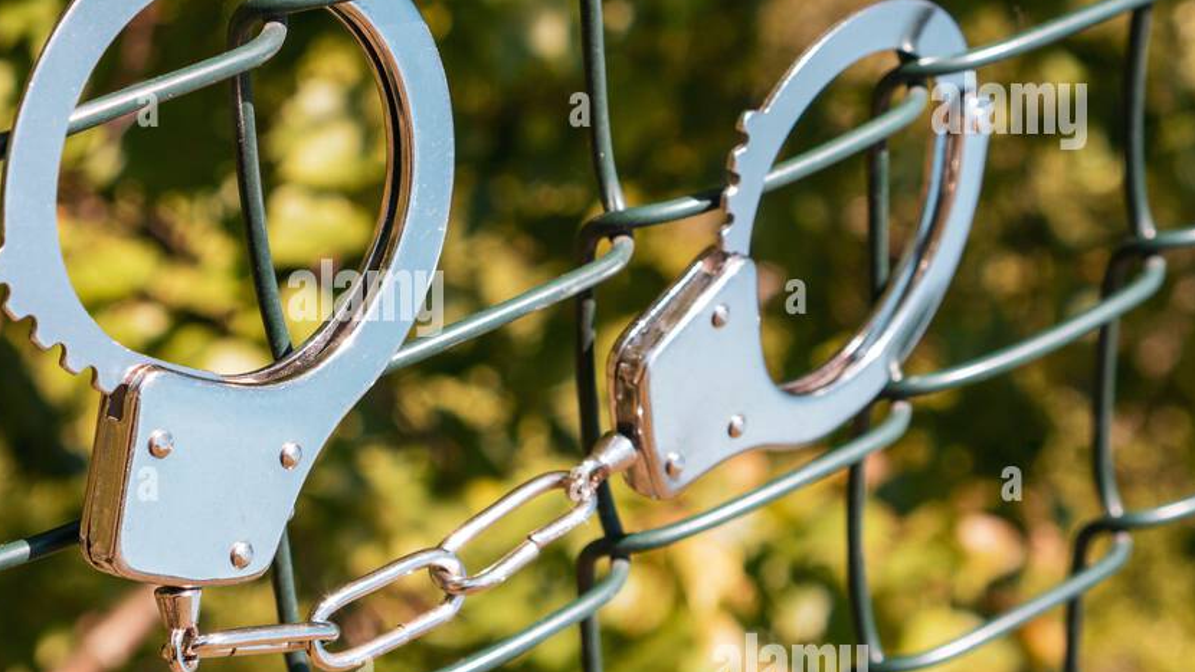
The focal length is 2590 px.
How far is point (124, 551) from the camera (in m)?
0.313
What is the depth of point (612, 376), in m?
0.361
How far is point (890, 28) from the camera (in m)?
0.379
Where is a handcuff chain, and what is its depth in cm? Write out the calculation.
Pixel: (402, 567)
Endpoints: (173, 668), (634, 455)
Size in the image = sqrt((634 - 173)**2 + (668 - 455)**2) = 508 px
Actual size ~ 6.6 cm
Depth = focal length * actual size / size in the image = 2590 * 6.6 / 508 = 33.6 cm
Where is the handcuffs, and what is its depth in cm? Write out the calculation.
Pixel: (274, 418)
Endpoints: (42, 343), (963, 245)
Size in the image = sqrt((963 - 42)**2 + (343 - 245)**2) = 926 px
Actual size ~ 11.9 cm
Depth = focal length * actual size / size in the image = 2590 * 11.9 / 926 = 33.3 cm
